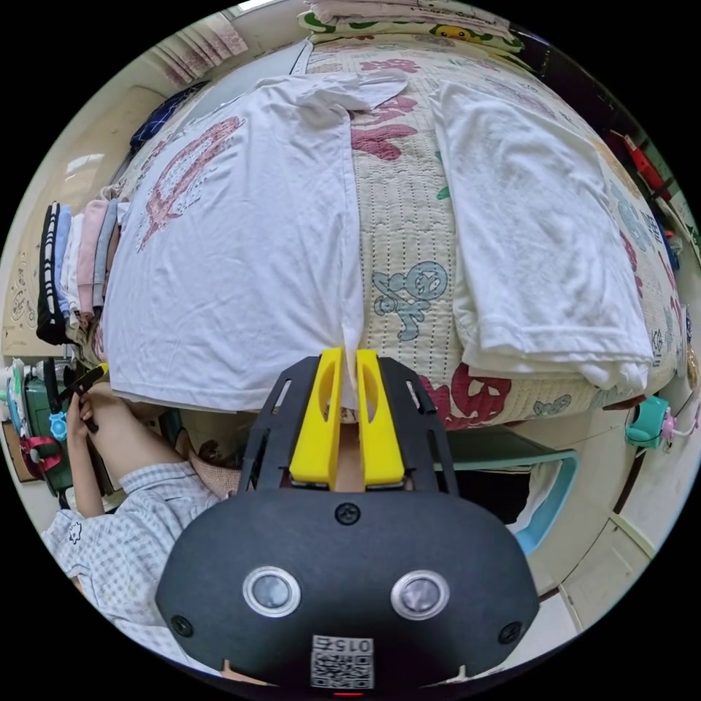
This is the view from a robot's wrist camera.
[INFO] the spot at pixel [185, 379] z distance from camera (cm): 24.6
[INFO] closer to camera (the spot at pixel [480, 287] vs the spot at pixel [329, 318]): spot at pixel [480, 287]
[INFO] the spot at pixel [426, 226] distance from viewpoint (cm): 19.6
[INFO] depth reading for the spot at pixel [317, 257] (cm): 21.5
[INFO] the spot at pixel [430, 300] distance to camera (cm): 20.3
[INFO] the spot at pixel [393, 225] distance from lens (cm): 20.3
